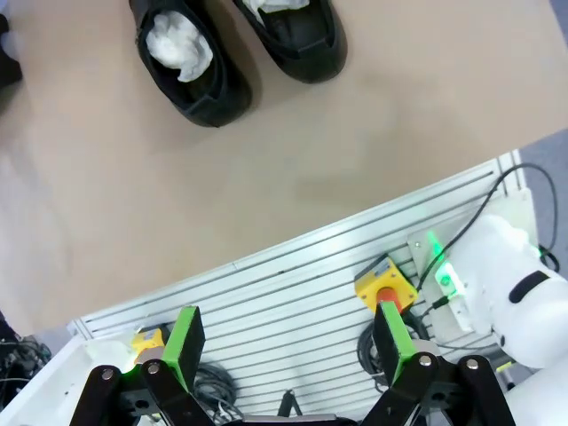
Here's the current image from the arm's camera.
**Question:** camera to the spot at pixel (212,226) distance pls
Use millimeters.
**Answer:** 393 millimeters.

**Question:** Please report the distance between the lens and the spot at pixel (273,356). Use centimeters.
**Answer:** It's about 61.8 centimeters away.

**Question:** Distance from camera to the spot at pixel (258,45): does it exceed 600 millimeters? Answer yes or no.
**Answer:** no

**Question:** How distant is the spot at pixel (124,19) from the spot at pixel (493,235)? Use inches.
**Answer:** About 24.0 inches apart.

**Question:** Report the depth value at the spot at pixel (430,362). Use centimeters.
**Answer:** Its depth is about 9.3 centimeters.

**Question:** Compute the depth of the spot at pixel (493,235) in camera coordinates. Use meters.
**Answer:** The spot at pixel (493,235) sits about 0.429 meters away.

